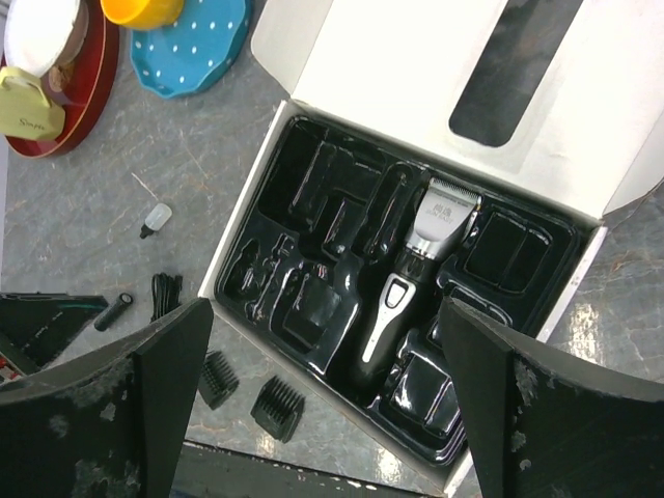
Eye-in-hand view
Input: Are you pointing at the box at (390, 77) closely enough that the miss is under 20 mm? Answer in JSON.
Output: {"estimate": false}
